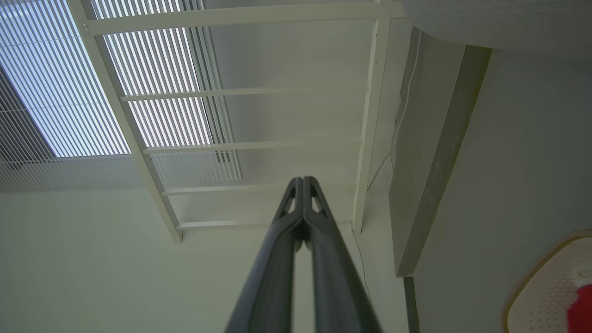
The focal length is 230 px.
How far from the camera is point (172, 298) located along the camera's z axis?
0.928 meters

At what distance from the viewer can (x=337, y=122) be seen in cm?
98.2

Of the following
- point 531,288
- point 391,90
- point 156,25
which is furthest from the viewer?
point 391,90

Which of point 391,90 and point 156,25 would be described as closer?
point 156,25

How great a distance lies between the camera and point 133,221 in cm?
102.7

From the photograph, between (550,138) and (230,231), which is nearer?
(550,138)

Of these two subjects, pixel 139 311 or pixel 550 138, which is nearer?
pixel 550 138

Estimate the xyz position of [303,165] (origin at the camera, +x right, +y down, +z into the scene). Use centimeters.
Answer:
(3.6, -0.3, 107.0)

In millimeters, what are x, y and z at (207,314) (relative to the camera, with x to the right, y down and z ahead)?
(-362, 608, 910)

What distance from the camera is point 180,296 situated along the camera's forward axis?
930 mm

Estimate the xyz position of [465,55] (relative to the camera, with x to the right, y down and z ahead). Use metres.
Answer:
(0.394, -0.258, 0.513)

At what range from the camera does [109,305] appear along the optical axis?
3.002 ft

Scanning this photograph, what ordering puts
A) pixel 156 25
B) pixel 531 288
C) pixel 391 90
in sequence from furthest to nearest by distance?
pixel 391 90 > pixel 156 25 > pixel 531 288

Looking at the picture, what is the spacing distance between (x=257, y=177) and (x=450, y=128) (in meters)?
0.779

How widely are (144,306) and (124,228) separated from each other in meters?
0.356

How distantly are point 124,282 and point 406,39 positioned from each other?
1.481 meters

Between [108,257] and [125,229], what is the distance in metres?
0.134

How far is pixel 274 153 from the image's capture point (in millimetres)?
1051

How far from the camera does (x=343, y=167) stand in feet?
3.492

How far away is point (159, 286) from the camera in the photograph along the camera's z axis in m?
0.941

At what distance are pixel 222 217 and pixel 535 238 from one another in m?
1.001

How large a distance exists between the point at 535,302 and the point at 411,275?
0.683 meters

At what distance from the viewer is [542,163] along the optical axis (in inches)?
16.27
